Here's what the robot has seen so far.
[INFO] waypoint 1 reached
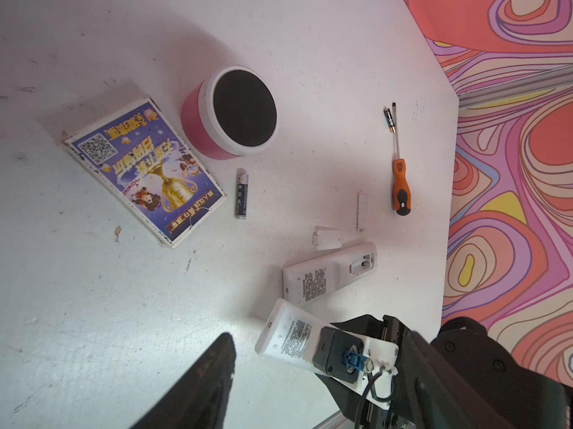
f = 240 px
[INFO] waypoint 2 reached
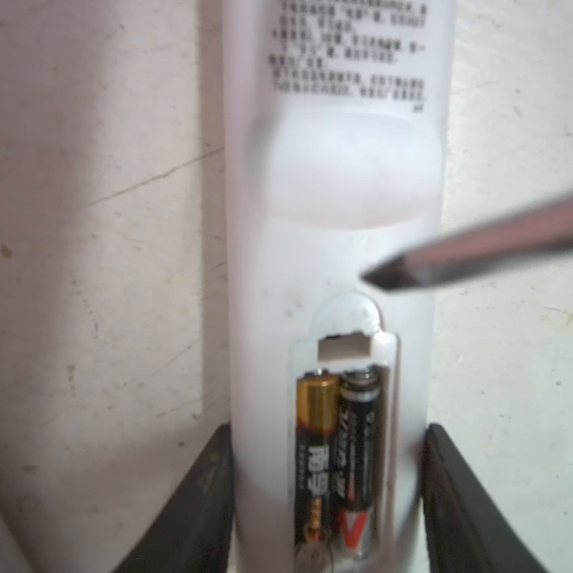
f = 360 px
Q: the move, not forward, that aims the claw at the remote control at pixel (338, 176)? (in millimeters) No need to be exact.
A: Right: 3 mm; up: 66 mm
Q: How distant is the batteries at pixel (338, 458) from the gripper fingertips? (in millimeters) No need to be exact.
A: Roughly 15 mm
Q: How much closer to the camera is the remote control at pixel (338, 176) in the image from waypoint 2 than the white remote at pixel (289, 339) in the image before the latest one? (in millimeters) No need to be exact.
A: 163 mm
